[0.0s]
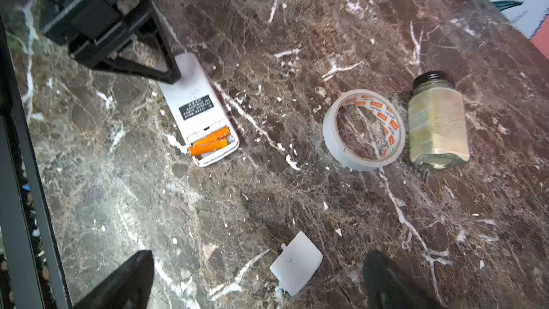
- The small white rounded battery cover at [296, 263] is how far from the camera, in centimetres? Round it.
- 22 centimeters
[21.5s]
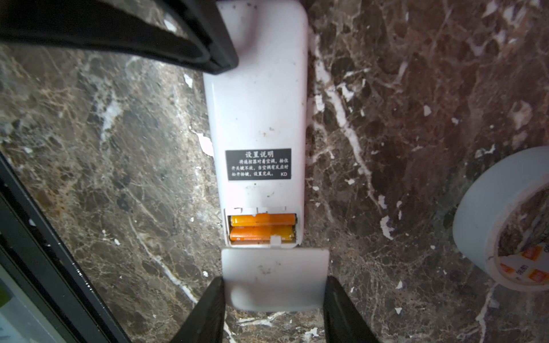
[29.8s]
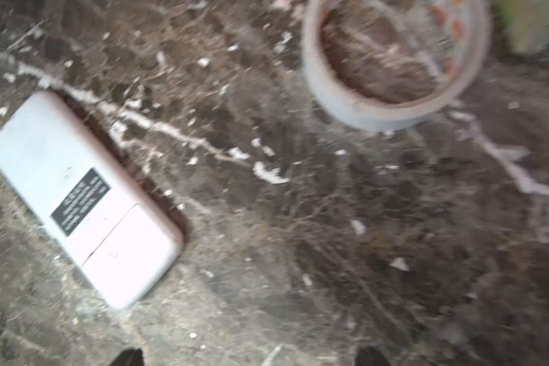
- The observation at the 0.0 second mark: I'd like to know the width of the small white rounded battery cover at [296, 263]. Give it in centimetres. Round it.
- 5 centimeters
